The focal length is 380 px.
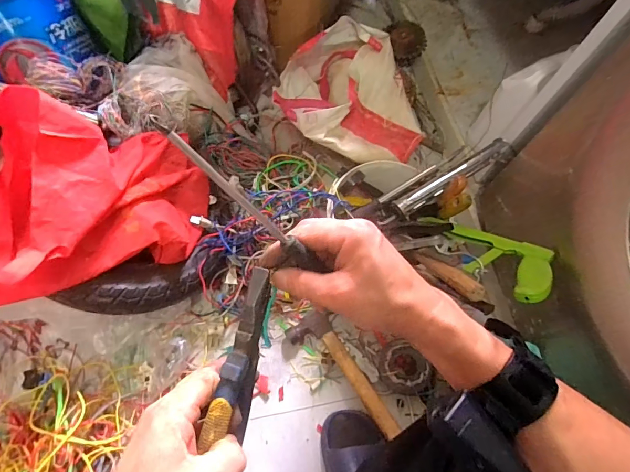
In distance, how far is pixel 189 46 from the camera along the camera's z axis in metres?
0.83

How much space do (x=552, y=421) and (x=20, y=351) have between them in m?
0.82

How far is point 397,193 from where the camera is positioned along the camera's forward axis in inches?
28.85

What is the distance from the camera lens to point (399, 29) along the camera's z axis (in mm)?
1003

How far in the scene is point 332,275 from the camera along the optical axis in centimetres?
28.5

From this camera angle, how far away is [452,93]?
0.96 meters

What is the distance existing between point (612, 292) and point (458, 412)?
1.187 feet

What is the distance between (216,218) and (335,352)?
349mm

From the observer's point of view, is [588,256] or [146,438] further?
[588,256]

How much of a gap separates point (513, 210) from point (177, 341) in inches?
25.50

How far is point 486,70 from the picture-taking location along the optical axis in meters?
0.97

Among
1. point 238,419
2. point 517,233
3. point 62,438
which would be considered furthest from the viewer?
point 517,233

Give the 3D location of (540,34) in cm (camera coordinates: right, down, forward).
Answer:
(60.1, -54.0, 102.2)

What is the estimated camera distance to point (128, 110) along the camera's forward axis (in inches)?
29.66

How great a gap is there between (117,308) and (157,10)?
0.67 metres

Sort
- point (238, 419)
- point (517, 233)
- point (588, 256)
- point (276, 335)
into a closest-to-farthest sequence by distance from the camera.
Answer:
point (238, 419) < point (588, 256) < point (517, 233) < point (276, 335)

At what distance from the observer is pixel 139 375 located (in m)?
0.71

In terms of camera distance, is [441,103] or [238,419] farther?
[441,103]

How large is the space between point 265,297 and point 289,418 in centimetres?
49.0

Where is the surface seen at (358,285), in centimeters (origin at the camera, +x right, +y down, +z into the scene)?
(3.1, 3.5, 27.4)

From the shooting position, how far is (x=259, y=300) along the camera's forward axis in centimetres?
30.4

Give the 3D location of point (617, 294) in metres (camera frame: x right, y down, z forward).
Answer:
(0.370, 0.071, 0.476)
